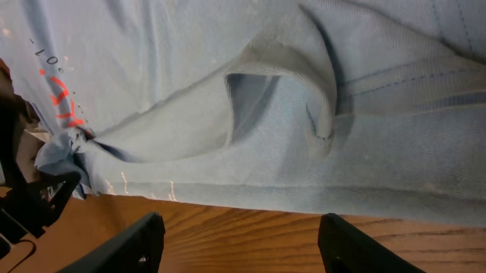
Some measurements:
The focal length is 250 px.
### which direction should the robot hand go, and how much, to face the cloth seen at (298, 106) straight on
[meters]
Right: 0.033m; up: 0.027m.

